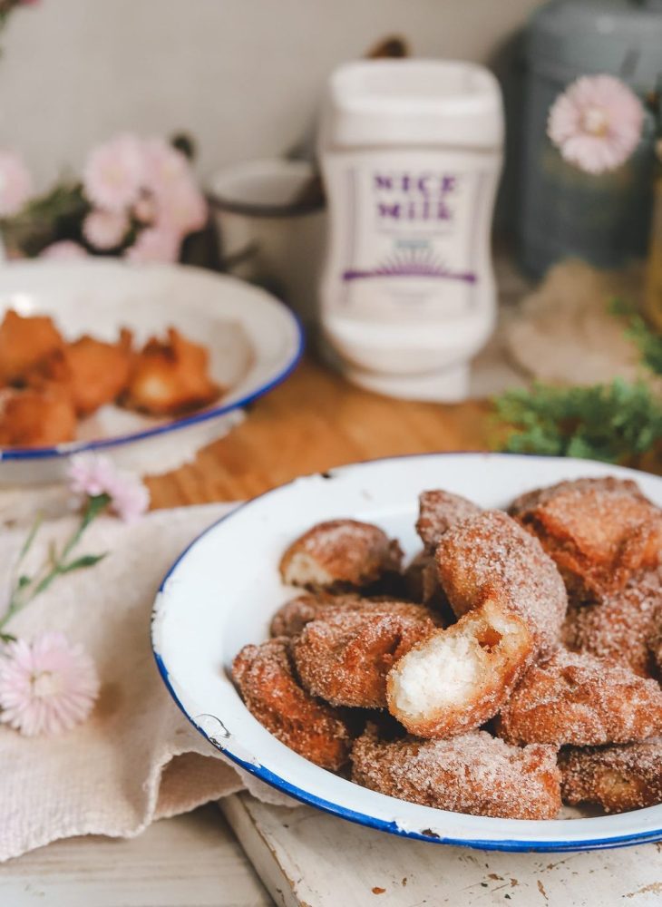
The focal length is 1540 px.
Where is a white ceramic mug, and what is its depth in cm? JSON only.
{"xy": [272, 229], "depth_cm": 81.3}
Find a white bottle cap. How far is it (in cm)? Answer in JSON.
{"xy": [413, 105], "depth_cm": 70.0}
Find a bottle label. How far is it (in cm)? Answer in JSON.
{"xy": [410, 231], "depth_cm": 72.7}
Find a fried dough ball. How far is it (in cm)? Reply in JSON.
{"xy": [461, 774], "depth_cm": 47.3}
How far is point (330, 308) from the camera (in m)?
0.754
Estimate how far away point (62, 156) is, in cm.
90.0
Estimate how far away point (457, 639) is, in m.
0.478
